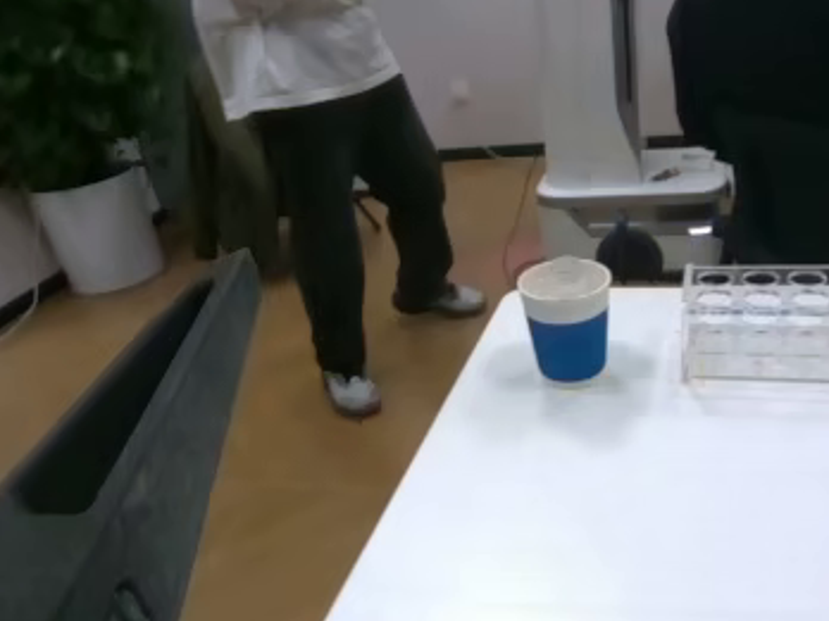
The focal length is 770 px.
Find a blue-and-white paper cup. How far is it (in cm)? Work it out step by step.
Location: (565, 286)
Edge pixels: (565, 258), (565, 381)
Apparent size = 381 − 258 = 123 px
Physical size ≈ 10.7 cm
Distance from the camera = focal length × physical size ÷ apparent size = 770 × 10.7 ÷ 123 = 67.0 cm
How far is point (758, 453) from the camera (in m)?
0.559
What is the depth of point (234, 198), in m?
2.527
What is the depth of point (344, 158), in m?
1.781
